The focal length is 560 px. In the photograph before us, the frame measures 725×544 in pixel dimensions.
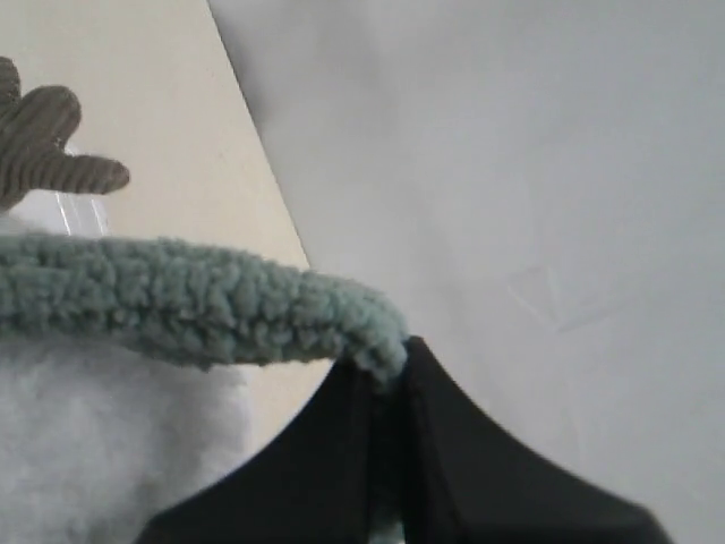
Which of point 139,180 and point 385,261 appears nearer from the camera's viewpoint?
point 139,180

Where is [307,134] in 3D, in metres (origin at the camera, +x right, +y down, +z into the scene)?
(-0.041, -0.089, 0.428)

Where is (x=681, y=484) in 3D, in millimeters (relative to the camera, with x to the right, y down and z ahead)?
(205, 150, 360)

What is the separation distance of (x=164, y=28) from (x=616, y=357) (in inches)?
15.00

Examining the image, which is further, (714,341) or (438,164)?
(438,164)

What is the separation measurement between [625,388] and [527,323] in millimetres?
71

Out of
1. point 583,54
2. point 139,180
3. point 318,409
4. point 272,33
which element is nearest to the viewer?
point 318,409

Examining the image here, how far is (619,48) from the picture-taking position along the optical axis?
0.987 ft

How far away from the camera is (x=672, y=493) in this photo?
0.365 metres

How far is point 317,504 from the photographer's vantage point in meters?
0.058

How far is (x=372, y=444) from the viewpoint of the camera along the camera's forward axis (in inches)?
3.85

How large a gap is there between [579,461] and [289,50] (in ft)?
1.181

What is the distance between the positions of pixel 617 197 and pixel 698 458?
0.172 meters

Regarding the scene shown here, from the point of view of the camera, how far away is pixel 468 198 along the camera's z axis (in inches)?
14.71

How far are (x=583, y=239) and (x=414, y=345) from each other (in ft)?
0.864

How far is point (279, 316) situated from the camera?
96mm

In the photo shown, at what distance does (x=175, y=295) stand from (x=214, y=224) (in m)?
0.314

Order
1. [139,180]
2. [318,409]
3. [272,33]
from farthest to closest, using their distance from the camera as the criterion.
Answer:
[272,33] → [139,180] → [318,409]

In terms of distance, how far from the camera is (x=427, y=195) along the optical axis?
0.389 metres

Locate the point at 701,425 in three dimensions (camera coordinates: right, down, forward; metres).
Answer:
(0.206, 0.106, 0.341)

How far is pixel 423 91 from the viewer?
36.7 cm

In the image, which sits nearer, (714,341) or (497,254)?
(714,341)

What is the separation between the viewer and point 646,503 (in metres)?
0.377
